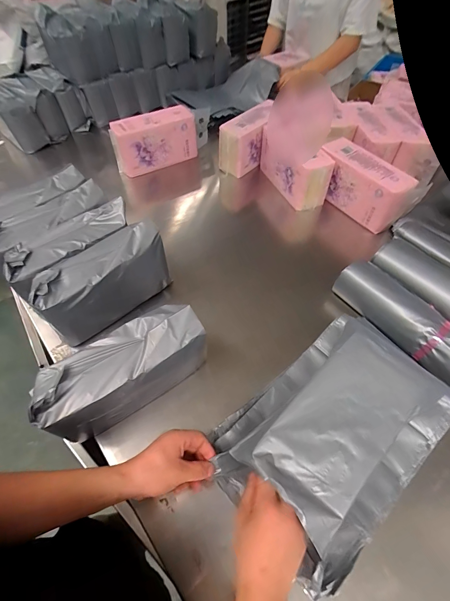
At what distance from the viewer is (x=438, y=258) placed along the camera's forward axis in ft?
2.224

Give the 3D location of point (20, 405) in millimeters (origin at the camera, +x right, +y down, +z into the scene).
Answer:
(-927, 476, 1376)

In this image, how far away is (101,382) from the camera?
43.3cm

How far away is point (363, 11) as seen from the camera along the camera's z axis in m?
1.286

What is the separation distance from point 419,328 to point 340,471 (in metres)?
0.319

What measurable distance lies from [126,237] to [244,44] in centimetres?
204.9

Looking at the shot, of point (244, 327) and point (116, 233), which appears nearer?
point (116, 233)

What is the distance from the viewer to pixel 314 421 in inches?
16.55

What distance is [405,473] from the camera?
0.470 metres

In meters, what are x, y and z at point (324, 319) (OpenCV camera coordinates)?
(0.224, 0.042, 0.681)

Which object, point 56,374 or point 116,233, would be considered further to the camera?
point 116,233

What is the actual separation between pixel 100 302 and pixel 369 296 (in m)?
0.525

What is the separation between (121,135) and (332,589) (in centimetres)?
101.2

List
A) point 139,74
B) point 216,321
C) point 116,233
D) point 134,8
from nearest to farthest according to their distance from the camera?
point 116,233 → point 216,321 → point 139,74 → point 134,8

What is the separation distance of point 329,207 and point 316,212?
0.137 ft

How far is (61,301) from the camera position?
49.9cm

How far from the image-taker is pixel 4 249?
0.566 m

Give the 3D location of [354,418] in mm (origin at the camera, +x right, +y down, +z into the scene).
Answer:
(181, 164, 425)

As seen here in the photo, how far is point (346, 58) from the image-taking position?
1393 mm

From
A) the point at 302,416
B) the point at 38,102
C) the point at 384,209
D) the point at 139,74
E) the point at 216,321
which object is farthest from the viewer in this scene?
the point at 139,74

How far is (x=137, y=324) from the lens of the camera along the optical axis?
18.92 inches

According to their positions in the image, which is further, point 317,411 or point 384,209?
point 384,209

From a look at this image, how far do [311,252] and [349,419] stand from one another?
592 millimetres
